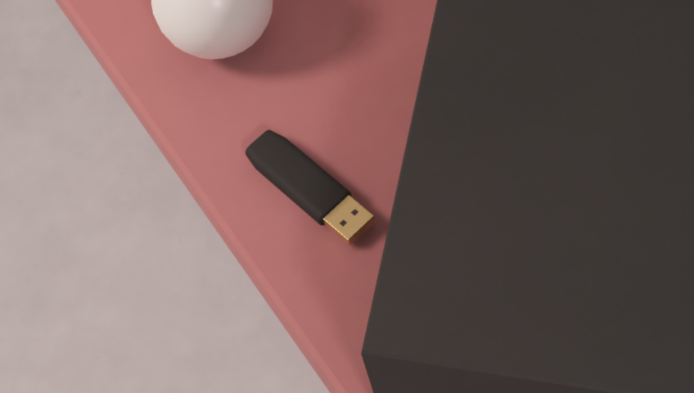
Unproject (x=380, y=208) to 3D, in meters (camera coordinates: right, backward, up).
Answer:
(0.011, -0.374, -0.004)

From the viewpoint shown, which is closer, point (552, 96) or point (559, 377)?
point (559, 377)

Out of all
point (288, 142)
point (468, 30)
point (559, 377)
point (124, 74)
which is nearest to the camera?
point (559, 377)

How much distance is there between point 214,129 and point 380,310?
131 mm

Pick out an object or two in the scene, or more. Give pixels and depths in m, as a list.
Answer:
- USB stick (308, 186): 0.373 m

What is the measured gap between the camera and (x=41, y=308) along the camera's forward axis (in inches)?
43.22

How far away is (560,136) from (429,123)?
3.6 cm

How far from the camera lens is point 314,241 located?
0.371 meters

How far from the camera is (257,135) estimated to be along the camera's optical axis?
1.294 ft

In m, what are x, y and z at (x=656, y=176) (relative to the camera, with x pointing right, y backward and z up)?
(0.082, -0.301, 0.005)

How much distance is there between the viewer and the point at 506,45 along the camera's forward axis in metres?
0.327

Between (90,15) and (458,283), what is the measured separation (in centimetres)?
20.8

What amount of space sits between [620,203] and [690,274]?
26 millimetres

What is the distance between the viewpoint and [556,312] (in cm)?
28.6

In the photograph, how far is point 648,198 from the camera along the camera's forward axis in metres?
0.298

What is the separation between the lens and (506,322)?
286mm

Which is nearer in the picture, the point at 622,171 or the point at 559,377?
the point at 559,377

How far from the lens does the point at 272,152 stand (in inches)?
15.01
